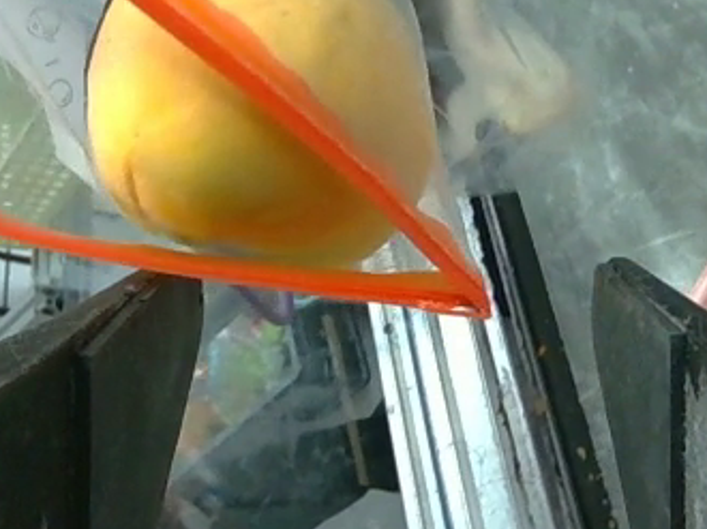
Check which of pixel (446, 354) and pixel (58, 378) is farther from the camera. pixel (446, 354)
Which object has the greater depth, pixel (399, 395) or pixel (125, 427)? pixel (399, 395)
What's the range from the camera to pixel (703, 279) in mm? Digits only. 253
